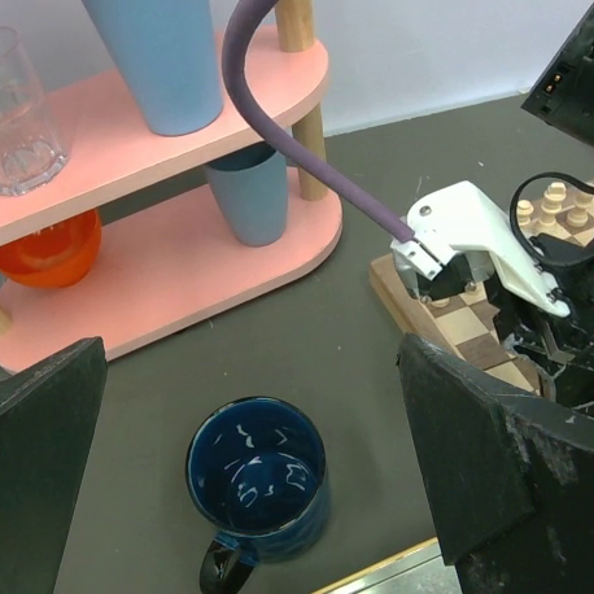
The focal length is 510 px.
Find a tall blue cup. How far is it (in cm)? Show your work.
Position in the image: (247, 179)
Edge pixels: (221, 210), (287, 183)
Size in pixels = √((287 − 221)² + (210 − 183)²) = 71 px
True size ≈ 6.7 cm
Distance from the camera = focal length × true size / size in pixels = 510 × 6.7 / 71 = 48.1 cm
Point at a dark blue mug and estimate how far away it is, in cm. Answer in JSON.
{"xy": [256, 463], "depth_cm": 37.7}
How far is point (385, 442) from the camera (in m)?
0.39
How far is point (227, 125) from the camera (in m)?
0.37
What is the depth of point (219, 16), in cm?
58.4
